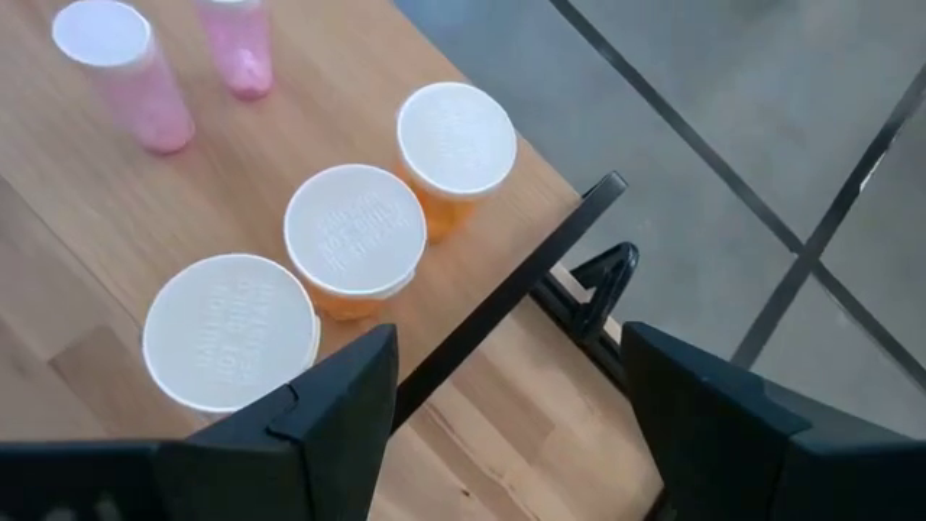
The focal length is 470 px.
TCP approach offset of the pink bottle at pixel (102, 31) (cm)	7.2
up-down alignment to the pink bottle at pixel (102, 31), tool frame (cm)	up 7.3
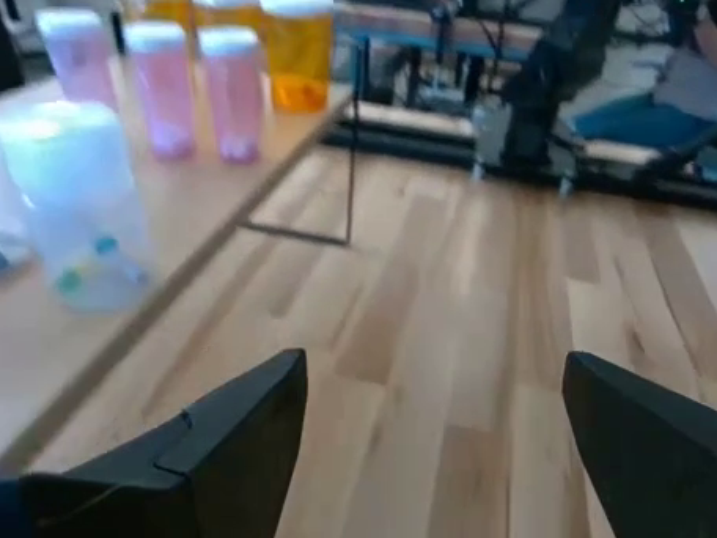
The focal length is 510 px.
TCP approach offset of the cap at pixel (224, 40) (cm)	16.5
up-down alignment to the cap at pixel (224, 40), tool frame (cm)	up 8.3
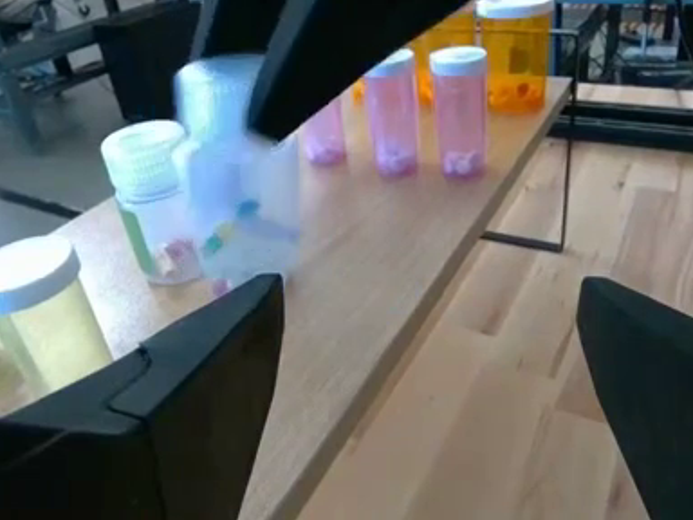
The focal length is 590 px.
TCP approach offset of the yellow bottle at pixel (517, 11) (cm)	26.0
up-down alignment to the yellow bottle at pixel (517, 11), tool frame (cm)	up 4.4
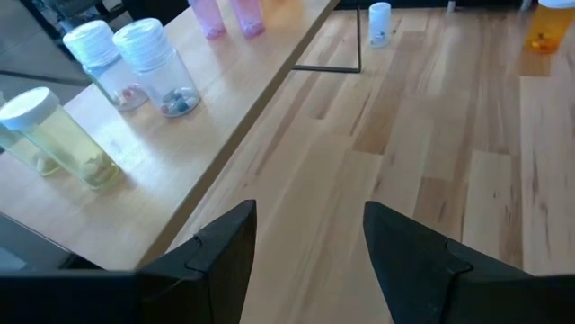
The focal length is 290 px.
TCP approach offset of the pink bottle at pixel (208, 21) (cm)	21.9
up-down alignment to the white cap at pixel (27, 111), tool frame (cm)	up 3.2
